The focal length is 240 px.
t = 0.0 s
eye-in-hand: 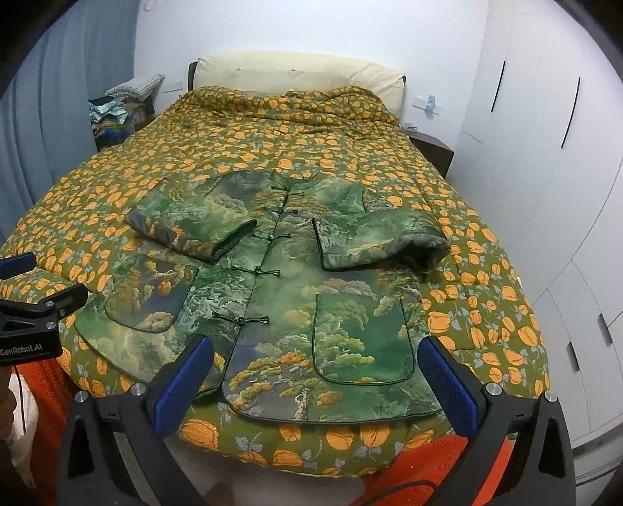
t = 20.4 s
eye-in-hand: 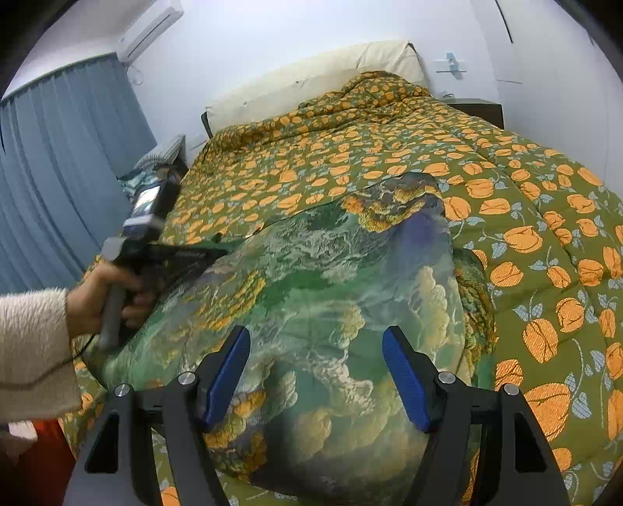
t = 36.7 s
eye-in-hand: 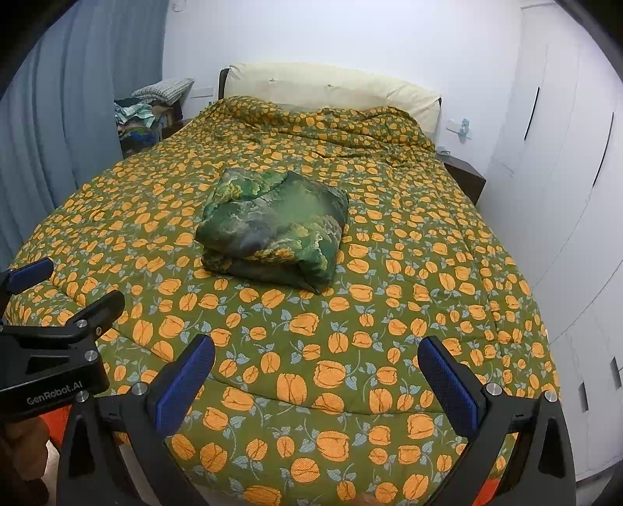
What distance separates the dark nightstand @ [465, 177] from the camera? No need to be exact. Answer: 139 cm
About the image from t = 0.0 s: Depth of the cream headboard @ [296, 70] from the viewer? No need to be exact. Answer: 124 cm
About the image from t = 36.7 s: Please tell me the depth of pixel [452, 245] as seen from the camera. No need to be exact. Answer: 64 cm
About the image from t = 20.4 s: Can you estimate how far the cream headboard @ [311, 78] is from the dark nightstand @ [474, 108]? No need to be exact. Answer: 101 cm
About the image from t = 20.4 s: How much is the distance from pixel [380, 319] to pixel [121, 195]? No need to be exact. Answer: 221 cm
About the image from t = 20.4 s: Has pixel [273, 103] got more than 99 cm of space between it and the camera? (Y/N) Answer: Y
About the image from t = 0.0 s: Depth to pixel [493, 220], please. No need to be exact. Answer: 123 cm
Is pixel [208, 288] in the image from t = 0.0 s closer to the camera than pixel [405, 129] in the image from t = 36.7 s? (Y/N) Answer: Y
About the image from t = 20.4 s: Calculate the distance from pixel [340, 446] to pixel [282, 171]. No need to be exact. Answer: 67 cm
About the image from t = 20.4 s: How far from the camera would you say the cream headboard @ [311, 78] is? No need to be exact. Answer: 116 cm
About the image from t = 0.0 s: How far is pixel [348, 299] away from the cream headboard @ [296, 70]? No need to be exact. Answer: 169 cm
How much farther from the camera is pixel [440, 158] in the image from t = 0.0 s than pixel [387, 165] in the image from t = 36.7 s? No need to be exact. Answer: 44 cm
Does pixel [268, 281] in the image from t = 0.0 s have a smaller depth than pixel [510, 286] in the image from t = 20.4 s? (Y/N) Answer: N
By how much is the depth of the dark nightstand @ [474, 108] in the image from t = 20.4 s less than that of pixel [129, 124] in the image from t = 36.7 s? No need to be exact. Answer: 29 cm
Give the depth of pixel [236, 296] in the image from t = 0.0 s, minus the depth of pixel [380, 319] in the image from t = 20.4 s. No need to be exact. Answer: 22 cm
